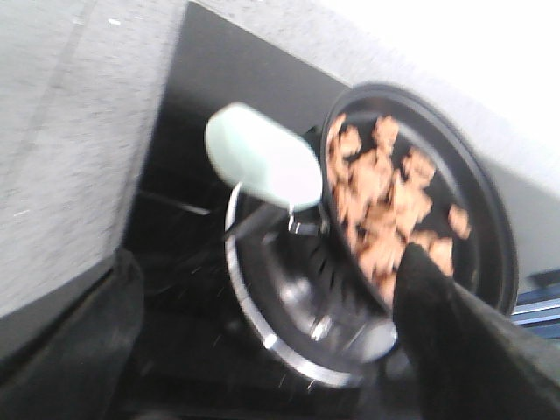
Let me know the depth of point 26,333. I need it in inches.
2.7

Figure out the depth difference between point 364,110 and the closer point 172,393
I need it in inches.
2.6

For this image, is point 345,49 less than 10 in away from the camera? (yes/no)
No

I need to know: is point 354,67 nearer the camera than point 46,104 is? (yes/no)
No

Point 107,306: less than 2 in from camera? (yes/no)
No

How far does point 172,393 sit from point 364,110? I need it in inches.
8.1

